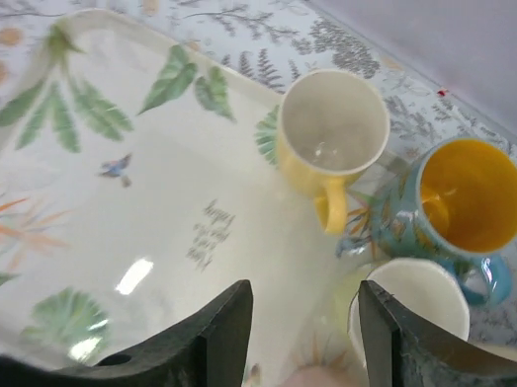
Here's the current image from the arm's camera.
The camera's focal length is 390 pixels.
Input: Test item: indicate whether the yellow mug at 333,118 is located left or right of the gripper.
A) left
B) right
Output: B) right
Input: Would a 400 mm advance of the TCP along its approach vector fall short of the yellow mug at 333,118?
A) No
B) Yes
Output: A) No
